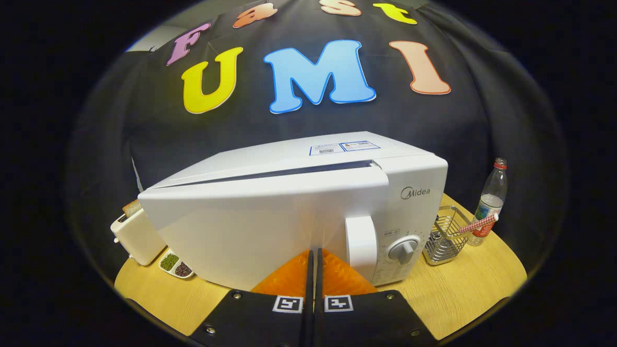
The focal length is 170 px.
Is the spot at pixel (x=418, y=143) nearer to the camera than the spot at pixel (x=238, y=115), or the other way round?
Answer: spot at pixel (x=418, y=143)
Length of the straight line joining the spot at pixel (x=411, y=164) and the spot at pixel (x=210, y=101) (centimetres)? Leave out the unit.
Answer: 69.2
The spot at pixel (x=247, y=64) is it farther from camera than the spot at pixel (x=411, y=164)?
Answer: yep
